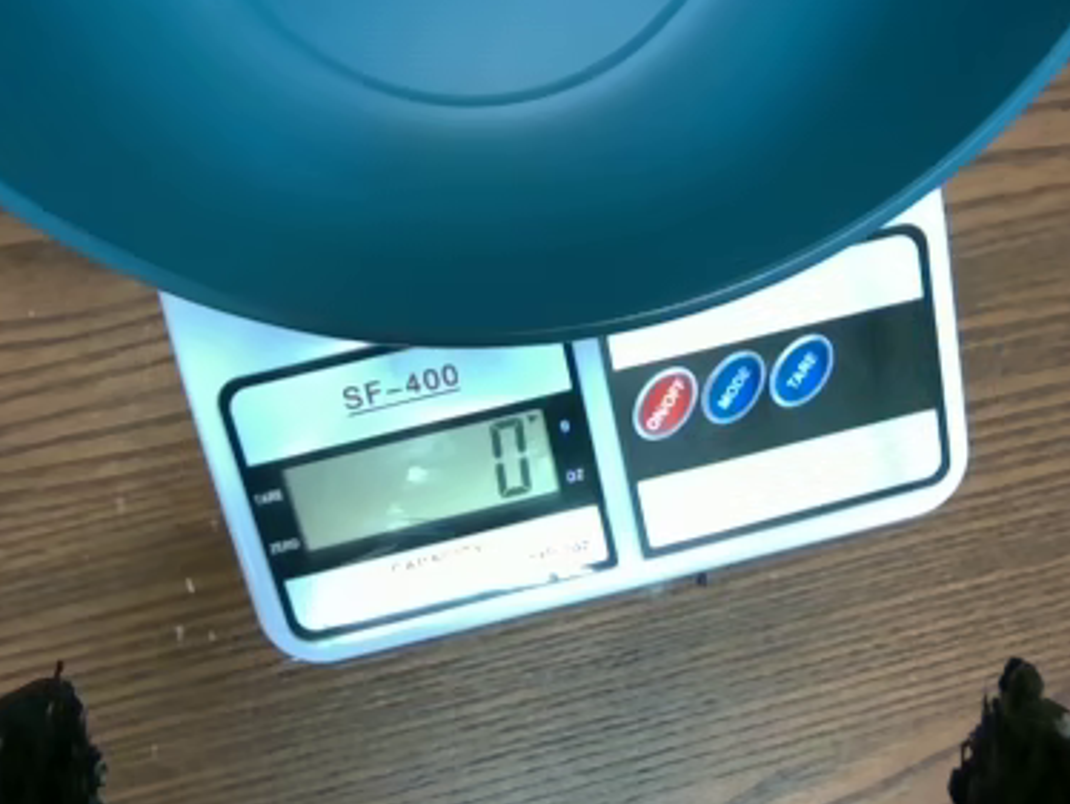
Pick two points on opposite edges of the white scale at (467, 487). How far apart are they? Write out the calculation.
Actual size ≈ 15.2 cm
Opposite edges: (216, 482), (959, 383)
Apparent size = sqrt((959 - 216)^2 + (482 - 383)^2) = 750 px
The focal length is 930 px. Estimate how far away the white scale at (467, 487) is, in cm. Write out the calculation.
Distance = focal length * actual size / apparent size = 930 * 15.2 / 750 = 18.8 cm
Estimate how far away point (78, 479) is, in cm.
19.7
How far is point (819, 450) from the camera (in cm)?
19.3
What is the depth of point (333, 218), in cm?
14.3
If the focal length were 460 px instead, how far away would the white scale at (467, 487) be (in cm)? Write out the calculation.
Distance = focal length * actual size / apparent size = 460 * 15.2 / 750 = 9.3 cm
